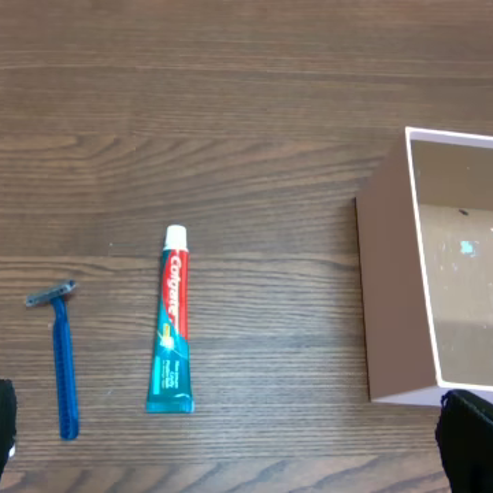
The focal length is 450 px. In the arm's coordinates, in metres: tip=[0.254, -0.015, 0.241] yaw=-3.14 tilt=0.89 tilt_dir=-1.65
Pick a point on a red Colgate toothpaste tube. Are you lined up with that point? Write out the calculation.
Red Colgate toothpaste tube: pixel (170, 395)
Spot straight below the gripper: (186, 436)
Error right in the image ≈ -0.013 m
Error up in the image ≈ 0.027 m
Image right, in the arm's axes = (cos(yaw), sin(yaw)) = (cos(-3.14), sin(-3.14)) = (-1.000, -0.002)
Image up, in the arm's axes = (-sin(yaw), cos(yaw)) = (0.002, -1.000)
Move = error right × image right + error up × image up = -0.013 × (-1.000, -0.002) + 0.027 × (0.002, -1.000) = (0.013, -0.027) m
Goal = tip + move = (0.254, -0.015) + (0.013, -0.027) = (0.267, -0.042) m
Length of the move = √(0.013² + (-0.027)²) = 0.030 m
Lined up (within 0.02 m)? 0.030 ≥ 0.02, so no
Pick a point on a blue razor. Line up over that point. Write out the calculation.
Blue razor: pixel (51, 296)
Spot straight below the gripper: (186, 436)
Error right in the image ≈ -0.110 m
Error up in the image ≈ 0.099 m
Image right, in the arm's axes = (cos(yaw), sin(yaw)) = (cos(-3.14), sin(-3.14)) = (-1.000, -0.002)
Image up, in the arm's axes = (-sin(yaw), cos(yaw)) = (0.002, -1.000)
Move = error right × image right + error up × image up = -0.110 × (-1.000, -0.002) + 0.099 × (0.002, -1.000) = (0.110, -0.099) m
Goal = tip + move = (0.254, -0.015) + (0.110, -0.099) = (0.364, -0.114) m
Length of the move = √(0.110² + (-0.099)²) = 0.148 m
Lined up to begin with (within 0.02 m)? 0.148 ≥ 0.02, so no
